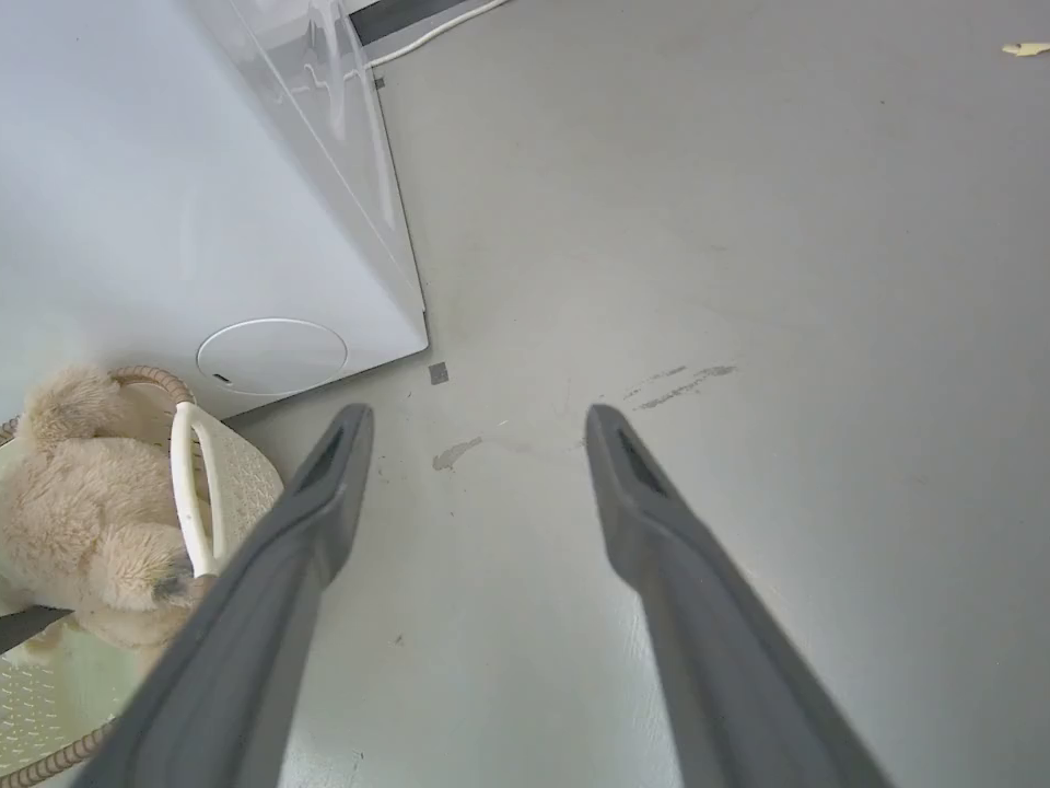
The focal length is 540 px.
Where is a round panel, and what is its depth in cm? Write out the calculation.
Position in the image: (270, 355)
Endpoints: (200, 374), (344, 342)
Span in pixels = √((344 - 200)² + (374 - 342)²) = 148 px
Actual span ≈ 11.6 cm
Distance from the camera = focal length × actual span / span in pixels = 540 × 11.6 / 148 = 42.3 cm
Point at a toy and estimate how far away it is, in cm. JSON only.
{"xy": [83, 513], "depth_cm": 30.7}
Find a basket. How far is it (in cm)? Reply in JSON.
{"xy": [242, 483], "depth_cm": 37.3}
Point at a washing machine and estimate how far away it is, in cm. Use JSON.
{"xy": [150, 197], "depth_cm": 27.7}
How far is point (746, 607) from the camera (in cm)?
6.9
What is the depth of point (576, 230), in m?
0.512
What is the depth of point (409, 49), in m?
0.717
